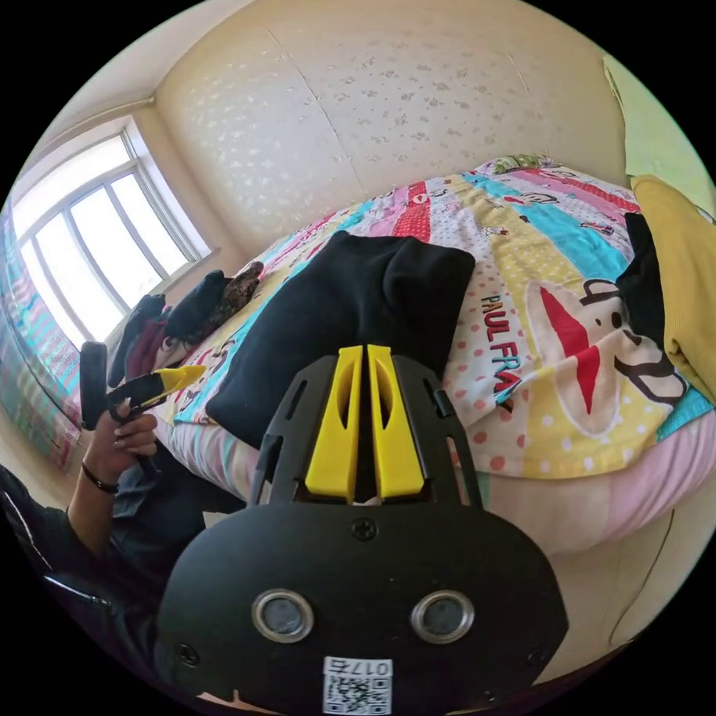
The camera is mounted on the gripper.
Does the surface at column 271, row 278 sit beyond the 2000 millimetres mark from the camera? Write 1 for yes and 0 for no.
Answer:
0
Quick one: depth of the surface at column 213, row 318, in millimeters?
Answer:
approximately 550 millimetres
How distant is the surface at column 475, row 355 from the surface at column 535, row 249, in millimeters?
Answer:
approximately 223 millimetres
Depth of the surface at column 475, row 355 from the viewer, in millimeters?
Answer:
approximately 148 millimetres
Please report the distance between the lens and the surface at column 383, row 532. Measure in millimeters.
Answer:
approximately 43 millimetres
Which is the far one, the surface at column 535, row 249 or the surface at column 510, row 411?
Answer:
the surface at column 535, row 249
